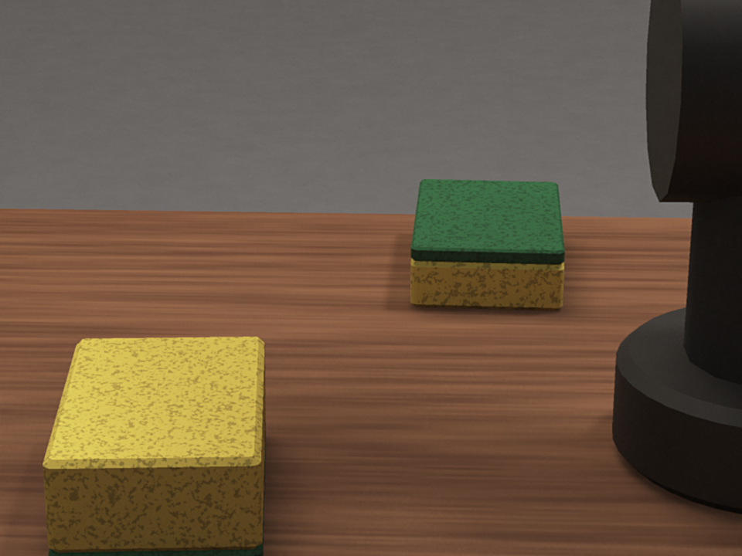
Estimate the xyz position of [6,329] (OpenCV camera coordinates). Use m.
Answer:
(-0.141, 0.020, 0.715)

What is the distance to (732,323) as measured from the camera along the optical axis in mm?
575

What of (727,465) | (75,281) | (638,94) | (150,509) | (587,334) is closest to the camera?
(150,509)

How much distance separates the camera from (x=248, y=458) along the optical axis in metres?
0.53

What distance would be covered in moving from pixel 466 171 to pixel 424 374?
2600mm

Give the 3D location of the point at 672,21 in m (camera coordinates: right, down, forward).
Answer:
(0.090, -0.077, 0.553)

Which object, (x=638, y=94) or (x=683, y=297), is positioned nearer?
(x=683, y=297)

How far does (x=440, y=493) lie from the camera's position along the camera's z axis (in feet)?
1.92

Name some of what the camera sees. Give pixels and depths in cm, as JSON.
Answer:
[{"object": "sponge", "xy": [159, 449], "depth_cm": 53.1}]

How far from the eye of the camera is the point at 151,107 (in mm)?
3663

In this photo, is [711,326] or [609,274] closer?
[711,326]

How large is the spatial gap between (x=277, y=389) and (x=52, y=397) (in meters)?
0.08

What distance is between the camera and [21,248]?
2.639 feet

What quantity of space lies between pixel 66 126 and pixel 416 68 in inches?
32.72

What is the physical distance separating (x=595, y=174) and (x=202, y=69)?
1.08m

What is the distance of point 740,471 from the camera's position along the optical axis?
56.4 cm

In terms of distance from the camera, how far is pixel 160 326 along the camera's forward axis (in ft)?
2.36

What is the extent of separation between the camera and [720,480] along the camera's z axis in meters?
0.57
